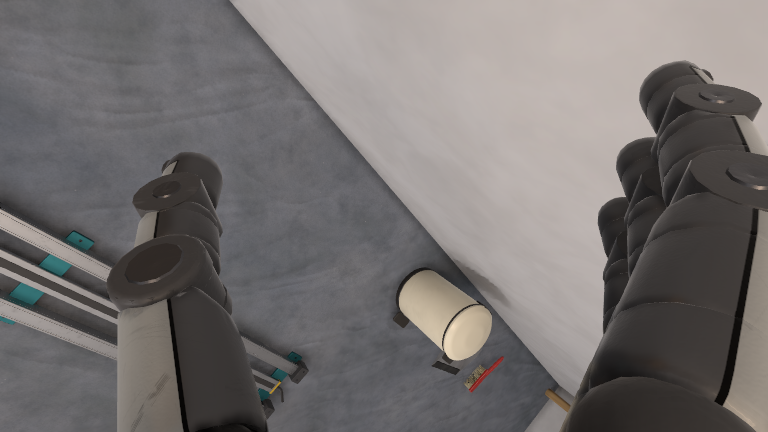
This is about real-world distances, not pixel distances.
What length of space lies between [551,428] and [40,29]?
346.2 centimetres

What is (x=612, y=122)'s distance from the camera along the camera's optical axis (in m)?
0.44

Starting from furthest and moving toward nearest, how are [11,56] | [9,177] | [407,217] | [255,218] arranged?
[407,217]
[255,218]
[9,177]
[11,56]

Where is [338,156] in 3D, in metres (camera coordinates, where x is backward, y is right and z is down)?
(-1.431, -0.164, -0.214)

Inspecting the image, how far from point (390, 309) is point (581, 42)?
1571 mm

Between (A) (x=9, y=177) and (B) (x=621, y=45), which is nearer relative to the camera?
(B) (x=621, y=45)

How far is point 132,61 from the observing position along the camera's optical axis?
1034 millimetres

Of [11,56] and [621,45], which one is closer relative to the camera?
[621,45]

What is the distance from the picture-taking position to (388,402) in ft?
6.70

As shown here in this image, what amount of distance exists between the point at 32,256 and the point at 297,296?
2.612 ft

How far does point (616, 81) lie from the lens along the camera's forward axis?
38.8 cm

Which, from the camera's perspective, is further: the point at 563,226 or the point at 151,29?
the point at 151,29

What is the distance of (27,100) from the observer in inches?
37.55

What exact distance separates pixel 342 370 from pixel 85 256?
3.653ft

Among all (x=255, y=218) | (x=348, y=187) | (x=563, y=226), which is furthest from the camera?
(x=348, y=187)

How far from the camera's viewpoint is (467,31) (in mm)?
487

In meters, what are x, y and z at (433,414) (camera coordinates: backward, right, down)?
(-2.288, 0.285, 1.144)

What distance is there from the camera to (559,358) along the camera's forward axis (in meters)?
2.01

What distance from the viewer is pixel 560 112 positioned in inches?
19.06

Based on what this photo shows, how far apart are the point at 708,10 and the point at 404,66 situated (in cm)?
45.4

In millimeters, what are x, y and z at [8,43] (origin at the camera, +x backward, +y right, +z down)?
(-906, -856, -393)

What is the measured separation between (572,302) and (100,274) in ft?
4.32

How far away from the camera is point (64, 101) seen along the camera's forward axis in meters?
0.99
